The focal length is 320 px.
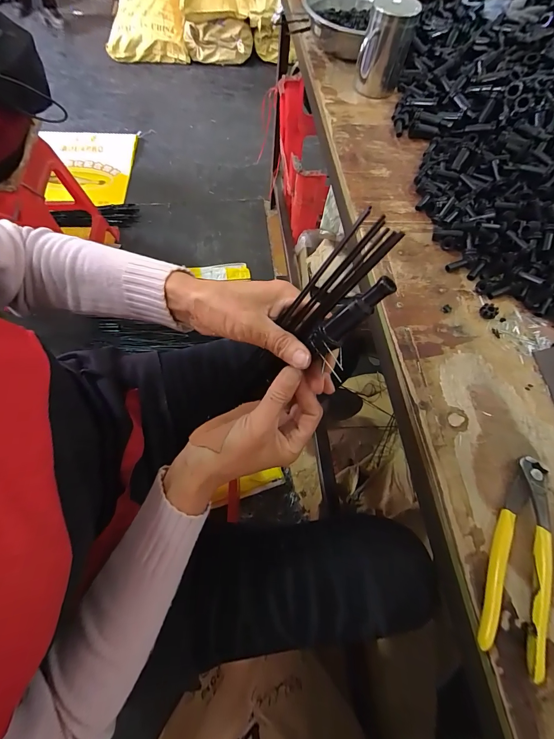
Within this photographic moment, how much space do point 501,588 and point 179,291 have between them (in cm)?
37.6

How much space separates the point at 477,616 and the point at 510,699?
5.0cm

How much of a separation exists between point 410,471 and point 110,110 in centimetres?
209.2

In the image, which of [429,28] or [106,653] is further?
[429,28]

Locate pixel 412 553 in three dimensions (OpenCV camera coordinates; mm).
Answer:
(141, 188, 359)

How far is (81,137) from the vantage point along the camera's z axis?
4.535ft

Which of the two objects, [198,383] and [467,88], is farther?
[467,88]

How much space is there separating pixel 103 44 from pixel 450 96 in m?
2.21

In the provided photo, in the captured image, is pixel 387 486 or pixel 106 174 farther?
pixel 106 174

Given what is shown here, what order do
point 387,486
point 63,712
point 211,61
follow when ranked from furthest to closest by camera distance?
point 211,61 → point 387,486 → point 63,712

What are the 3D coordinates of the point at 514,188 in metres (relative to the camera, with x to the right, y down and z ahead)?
(0.329, -0.256, 0.423)

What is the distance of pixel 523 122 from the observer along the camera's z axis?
45.9cm

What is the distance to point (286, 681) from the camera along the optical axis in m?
0.59

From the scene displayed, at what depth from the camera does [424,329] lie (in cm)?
38.6

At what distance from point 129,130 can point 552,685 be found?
207.5cm

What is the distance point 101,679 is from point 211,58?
2427mm

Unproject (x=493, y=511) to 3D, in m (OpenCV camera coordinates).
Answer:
(0.205, 0.131, 0.322)

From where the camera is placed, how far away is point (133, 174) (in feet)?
4.57

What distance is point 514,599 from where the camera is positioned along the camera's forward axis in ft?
0.98

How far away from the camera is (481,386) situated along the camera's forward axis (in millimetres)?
366

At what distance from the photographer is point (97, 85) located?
1.56 m

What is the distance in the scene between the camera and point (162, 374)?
453 millimetres

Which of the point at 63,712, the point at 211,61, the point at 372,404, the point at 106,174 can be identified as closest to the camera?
the point at 63,712
